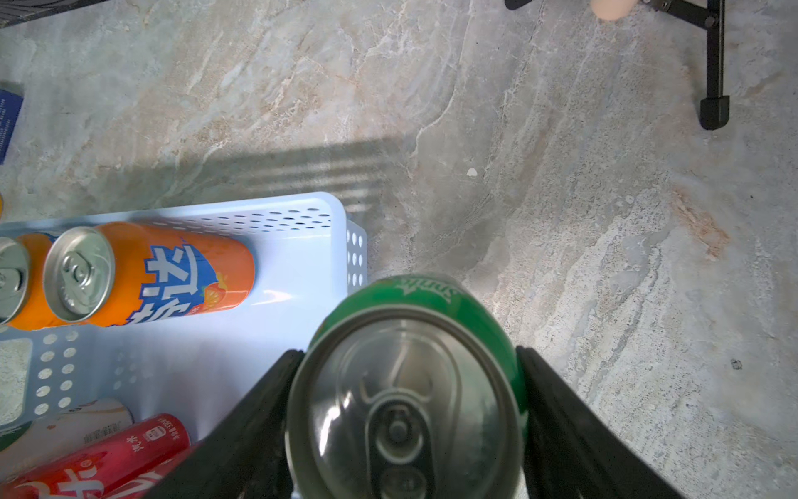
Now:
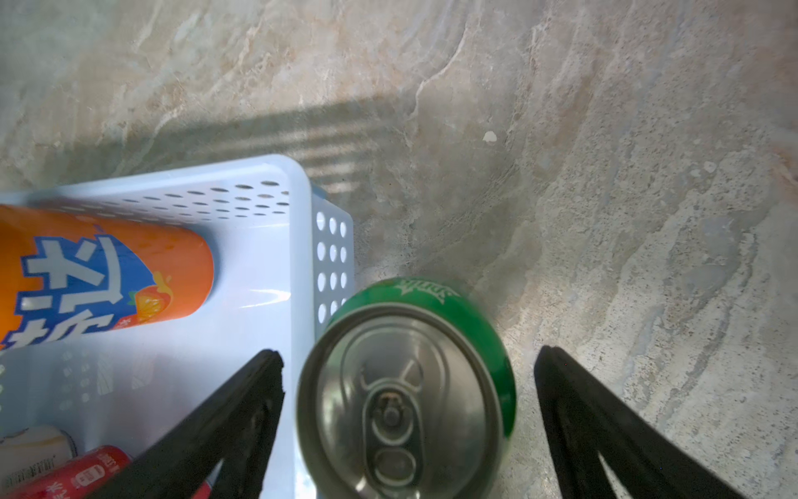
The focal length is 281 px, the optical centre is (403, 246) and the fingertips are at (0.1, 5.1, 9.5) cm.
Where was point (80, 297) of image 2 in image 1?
[174, 289]
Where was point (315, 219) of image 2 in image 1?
[347, 236]
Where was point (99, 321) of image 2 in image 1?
[181, 307]
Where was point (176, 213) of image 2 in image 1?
[232, 227]
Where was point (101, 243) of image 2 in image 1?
[185, 250]
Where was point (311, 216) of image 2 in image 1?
[344, 237]
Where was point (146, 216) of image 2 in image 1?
[208, 229]
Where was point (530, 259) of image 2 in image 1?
[501, 265]
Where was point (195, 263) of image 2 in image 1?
[242, 265]
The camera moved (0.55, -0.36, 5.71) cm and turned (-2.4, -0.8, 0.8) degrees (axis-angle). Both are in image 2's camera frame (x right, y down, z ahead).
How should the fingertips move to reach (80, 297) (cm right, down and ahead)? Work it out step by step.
Match in image 1: (174, 289)
Lens distortion: small
With the camera's turn undone = (174, 289) rotated by (2.4, 0.8, -0.8) degrees = (182, 280)
Disparity in x = 182 − 80 = 102 px
Pixels from centre = 182 − 403 = -221 px
Depth = (focal length × move right − pixels from centre × move ahead) / disparity = (281 × 0.55 − (-221) × 5.71) / 102 = (154.55 − (-1261.91)) / 102 = 1416.46 / 102 = 13.9 cm
Right of the camera ≈ -16.1 cm
Down from the camera ≈ 2.4 cm
From the fingertips = (right, down, depth) − fingertips = (-16.1, 2.4, 13.9) − (0.1, 5.1, 9.5) = (-16.2, -2.7, 4.4) cm
Between the fingers? no
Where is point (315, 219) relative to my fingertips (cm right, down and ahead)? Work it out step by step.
Match in image 1: (347, 236)
Lens distortion: small
With the camera's turn undone = (347, 236) rotated by (2.4, 0.8, -0.8) degrees = (351, 225)
Disparity in x = 351 − 315 = 36 px
Pixels from centre = 351 − 403 = -52 px
Depth = (focal length × move right − pixels from centre × move ahead) / disparity = (281 × 0.55 − (-52) × 5.71) / 36 = (154.55 − (-296.92)) / 36 = 451.47 / 36 = 12.5 cm
Right of the camera = (x − centre x) × depth / focal length = (315 − 403) × 12.5 / 281 = -3.9 cm
Down from the camera = (y − centre y) × depth / focal length = (219 − 246) × 12.5 / 281 = -1.2 cm
From the fingertips = (right, down, depth) − fingertips = (-3.9, -1.2, 12.5) − (0.1, 5.1, 9.5) = (-4.0, -6.3, 3.0) cm
Between the fingers? no
